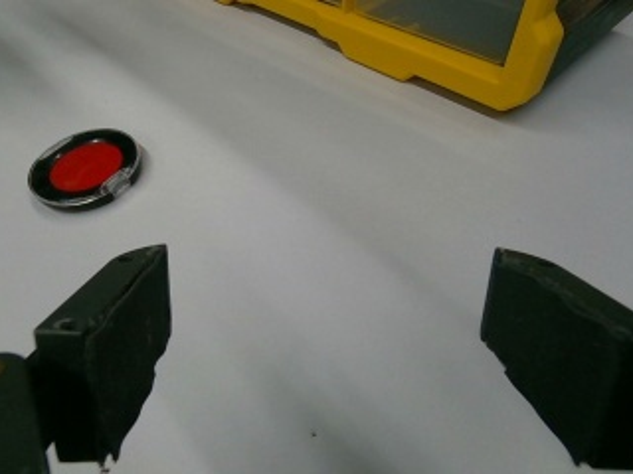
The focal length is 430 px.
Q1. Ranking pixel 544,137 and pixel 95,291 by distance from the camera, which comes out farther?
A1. pixel 544,137

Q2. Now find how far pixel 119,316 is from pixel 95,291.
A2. 0.8 cm

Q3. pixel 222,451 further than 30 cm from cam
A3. no

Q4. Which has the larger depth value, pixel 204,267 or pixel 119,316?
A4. pixel 204,267

